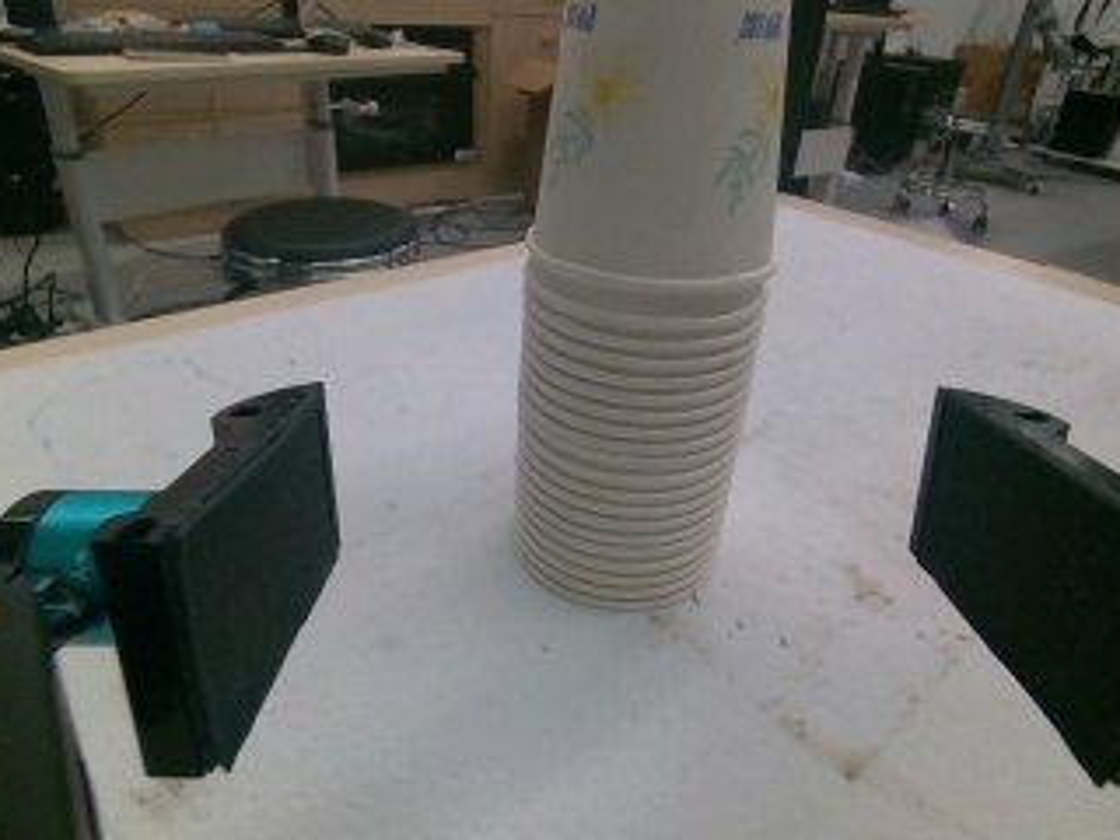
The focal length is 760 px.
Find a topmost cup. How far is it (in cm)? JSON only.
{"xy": [666, 99], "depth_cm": 17.4}
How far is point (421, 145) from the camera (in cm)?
265.0
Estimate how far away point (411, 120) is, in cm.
259.2
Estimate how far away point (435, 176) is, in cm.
272.4
